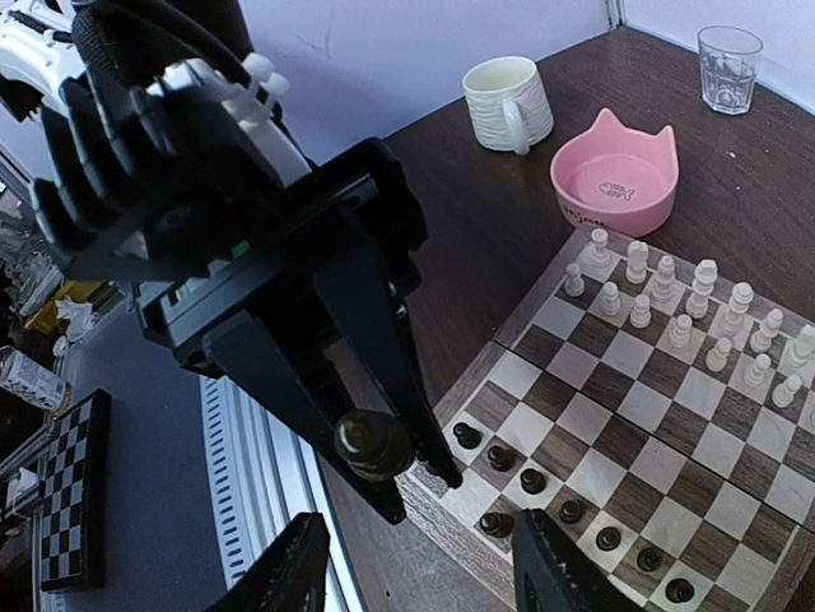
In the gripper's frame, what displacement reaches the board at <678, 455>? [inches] In the end effector's own frame, reaching the board at <678, 455> takes a move of 6.6 in right, 3.8 in down and 4.3 in forward.
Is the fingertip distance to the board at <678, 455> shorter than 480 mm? yes
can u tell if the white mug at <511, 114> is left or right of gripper Looks like right.
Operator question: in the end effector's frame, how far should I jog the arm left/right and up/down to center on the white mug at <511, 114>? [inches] The alignment correction needed for the white mug at <511, 114> in the end effector's frame is 3.9 in right and 4.0 in up.
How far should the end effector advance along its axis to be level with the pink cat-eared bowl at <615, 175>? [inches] 14.0 in ahead.
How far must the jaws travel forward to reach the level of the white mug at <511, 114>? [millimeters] Something like 405 mm.
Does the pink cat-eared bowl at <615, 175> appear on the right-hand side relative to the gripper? yes
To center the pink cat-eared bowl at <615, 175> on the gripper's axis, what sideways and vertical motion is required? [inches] Move the gripper 8.1 in right and 1.8 in up.
